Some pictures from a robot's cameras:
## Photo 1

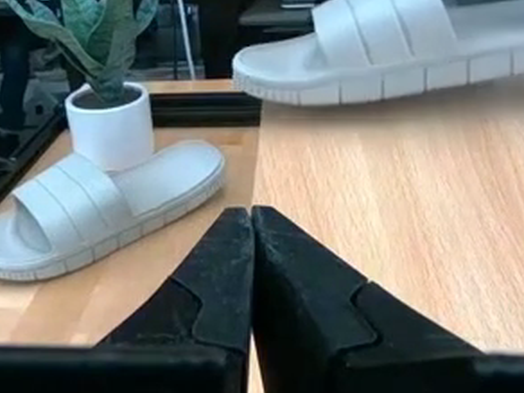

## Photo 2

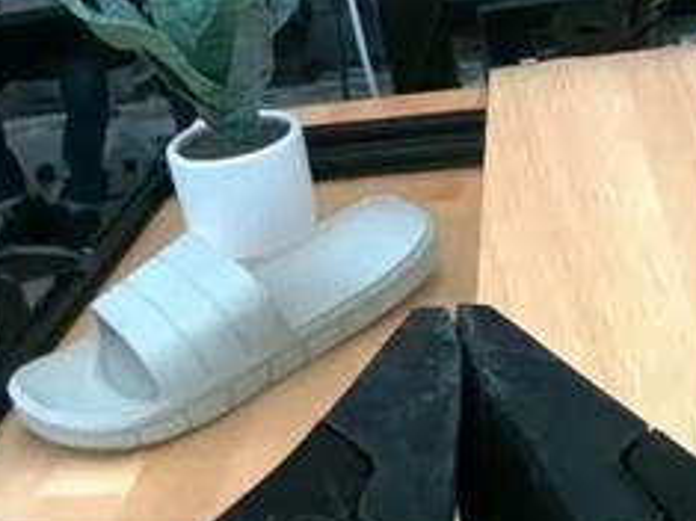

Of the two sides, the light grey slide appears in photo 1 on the right.
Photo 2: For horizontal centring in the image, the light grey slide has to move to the right.
